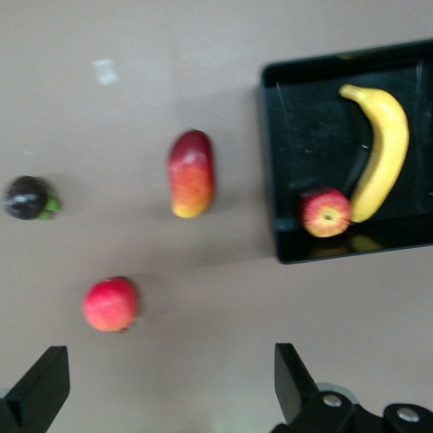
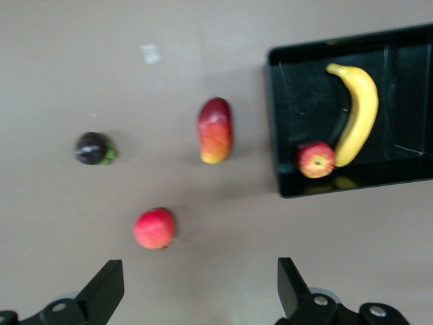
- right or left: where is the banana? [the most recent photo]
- Right.
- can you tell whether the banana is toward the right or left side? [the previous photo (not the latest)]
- Right.
